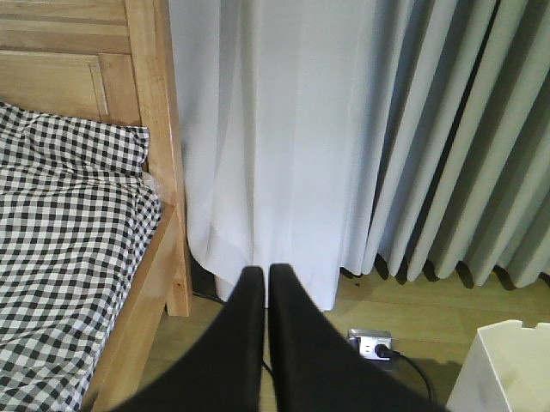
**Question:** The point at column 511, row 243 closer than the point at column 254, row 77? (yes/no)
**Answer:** no

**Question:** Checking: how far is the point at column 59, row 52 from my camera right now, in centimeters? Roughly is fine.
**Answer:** 82 centimetres

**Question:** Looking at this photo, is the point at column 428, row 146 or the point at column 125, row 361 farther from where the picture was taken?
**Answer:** the point at column 428, row 146

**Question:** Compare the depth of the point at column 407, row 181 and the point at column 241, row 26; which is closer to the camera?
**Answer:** the point at column 241, row 26

